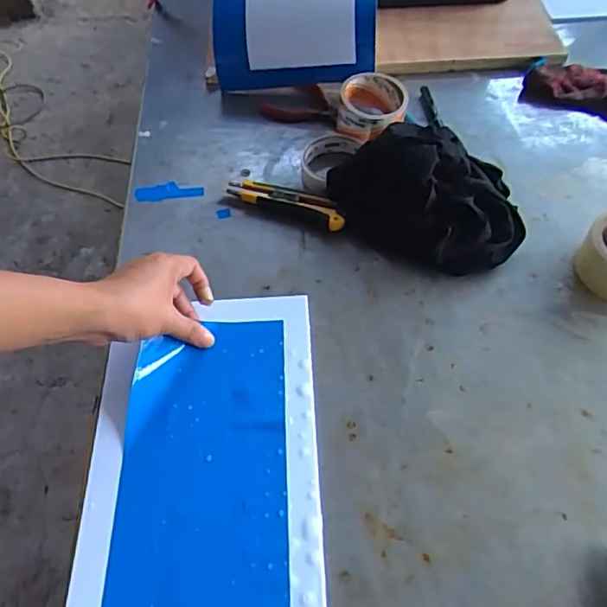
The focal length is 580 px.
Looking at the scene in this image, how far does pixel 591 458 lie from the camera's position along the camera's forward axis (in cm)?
50.5

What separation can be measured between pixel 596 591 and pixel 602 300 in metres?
0.287

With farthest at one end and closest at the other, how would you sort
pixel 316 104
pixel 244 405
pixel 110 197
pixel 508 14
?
pixel 110 197 → pixel 508 14 → pixel 316 104 → pixel 244 405

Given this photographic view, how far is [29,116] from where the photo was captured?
1995mm

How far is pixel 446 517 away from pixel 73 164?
172.7cm

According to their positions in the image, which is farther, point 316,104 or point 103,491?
point 316,104

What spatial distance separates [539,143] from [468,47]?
8.10 inches

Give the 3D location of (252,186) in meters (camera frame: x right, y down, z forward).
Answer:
(-0.062, -0.141, 0.699)

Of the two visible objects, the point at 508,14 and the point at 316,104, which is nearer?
the point at 316,104

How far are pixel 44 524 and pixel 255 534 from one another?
928 millimetres

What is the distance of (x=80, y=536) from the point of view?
0.476m

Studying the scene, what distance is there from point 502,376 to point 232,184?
1.260ft

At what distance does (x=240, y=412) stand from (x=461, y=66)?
0.614 m

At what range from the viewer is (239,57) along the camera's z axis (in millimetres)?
808

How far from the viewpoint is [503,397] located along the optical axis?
0.542 meters

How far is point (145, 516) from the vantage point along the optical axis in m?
0.483

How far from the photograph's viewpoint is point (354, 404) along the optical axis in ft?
1.785

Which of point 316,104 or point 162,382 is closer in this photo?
point 162,382

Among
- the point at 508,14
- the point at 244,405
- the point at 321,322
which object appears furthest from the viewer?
the point at 508,14

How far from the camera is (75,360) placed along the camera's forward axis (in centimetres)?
142.5

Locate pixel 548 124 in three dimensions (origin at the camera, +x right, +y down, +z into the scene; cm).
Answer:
(32.4, -23.6, 76.6)

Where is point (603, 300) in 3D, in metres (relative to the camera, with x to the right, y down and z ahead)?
(0.312, -0.003, 0.602)

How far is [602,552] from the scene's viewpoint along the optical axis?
45.9 centimetres
